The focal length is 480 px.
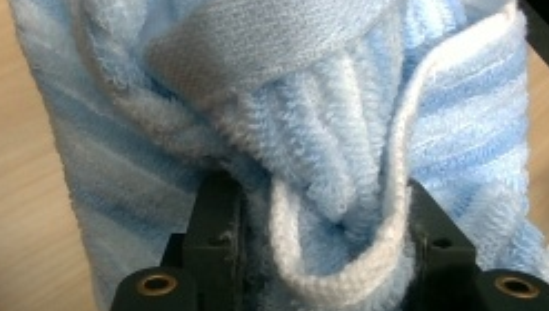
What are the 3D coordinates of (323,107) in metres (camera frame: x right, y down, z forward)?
(0.008, -0.008, 0.084)

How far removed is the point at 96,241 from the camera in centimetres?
11.9

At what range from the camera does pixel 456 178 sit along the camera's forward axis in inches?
4.06

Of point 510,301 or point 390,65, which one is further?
point 390,65

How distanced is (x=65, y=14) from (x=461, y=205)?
97 mm

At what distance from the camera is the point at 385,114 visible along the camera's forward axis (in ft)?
0.296

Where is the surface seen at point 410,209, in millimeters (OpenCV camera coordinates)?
(24, 10, 86)

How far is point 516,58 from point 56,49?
0.341 feet

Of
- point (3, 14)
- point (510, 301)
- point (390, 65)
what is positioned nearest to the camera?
point (510, 301)

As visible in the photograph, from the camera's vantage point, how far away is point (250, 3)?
0.081 m

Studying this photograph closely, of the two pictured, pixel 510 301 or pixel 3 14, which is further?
pixel 3 14

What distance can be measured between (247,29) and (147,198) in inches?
1.94

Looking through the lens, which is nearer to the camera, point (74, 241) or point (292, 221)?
point (292, 221)

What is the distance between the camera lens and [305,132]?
3.26 inches

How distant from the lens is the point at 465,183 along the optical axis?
0.104 metres

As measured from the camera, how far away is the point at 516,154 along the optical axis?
111 millimetres

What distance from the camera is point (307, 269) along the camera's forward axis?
82 mm

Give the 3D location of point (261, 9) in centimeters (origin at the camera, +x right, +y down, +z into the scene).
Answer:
(-0.2, -2.4, 8.1)

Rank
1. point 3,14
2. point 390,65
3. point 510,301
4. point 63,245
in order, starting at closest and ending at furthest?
point 510,301, point 390,65, point 63,245, point 3,14

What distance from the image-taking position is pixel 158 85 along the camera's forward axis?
0.318 ft

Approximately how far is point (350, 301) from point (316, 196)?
0.019 metres

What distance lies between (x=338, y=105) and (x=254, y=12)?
0.021m
